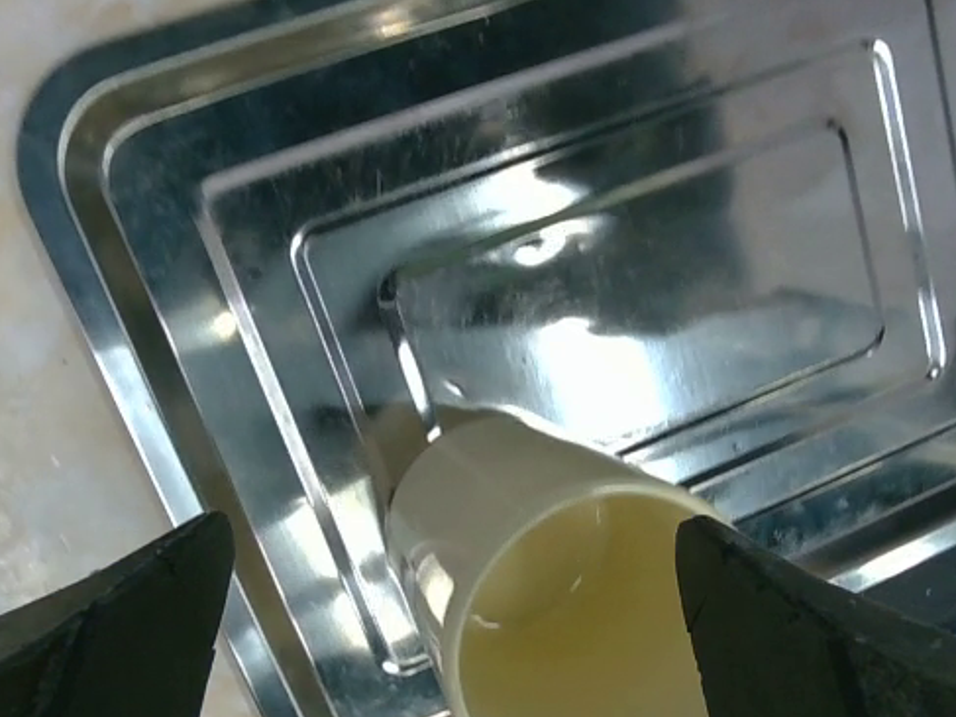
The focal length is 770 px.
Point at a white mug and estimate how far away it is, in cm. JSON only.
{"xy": [554, 545], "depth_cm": 24.6}
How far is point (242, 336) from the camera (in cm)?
23.8
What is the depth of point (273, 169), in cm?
23.1
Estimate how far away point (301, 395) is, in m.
0.245
